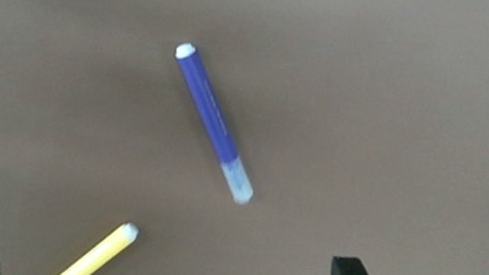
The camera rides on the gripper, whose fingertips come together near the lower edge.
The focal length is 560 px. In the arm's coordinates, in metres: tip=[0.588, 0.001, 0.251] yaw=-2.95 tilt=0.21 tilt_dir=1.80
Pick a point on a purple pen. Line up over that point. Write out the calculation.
Purple pen: pixel (187, 54)
Where the gripper would land: (184, 36)
Offset right in the picture ~ 0.002 m
Offset up in the picture ~ -0.012 m
Picture right, in the arm's axes = (cos(yaw), sin(yaw)) = (cos(-2.95), sin(-2.95)) = (-0.982, -0.190)
Picture up, in the arm's axes = (-sin(yaw), cos(yaw)) = (0.190, -0.982)
Move = offset right * picture right + offset up * picture up = 0.002 * (-0.982, -0.190) + (-0.012) * (0.190, -0.982) = (-0.004, 0.011) m
Goal = tip + move = (0.588, 0.001) + (-0.004, 0.011) = (0.584, 0.012) m
Distance to move = sqrt((-0.004)**2 + 0.011**2) = 0.012 m
Lined up to begin with (within 0.02 m)? 0.012 < 0.02, so yes
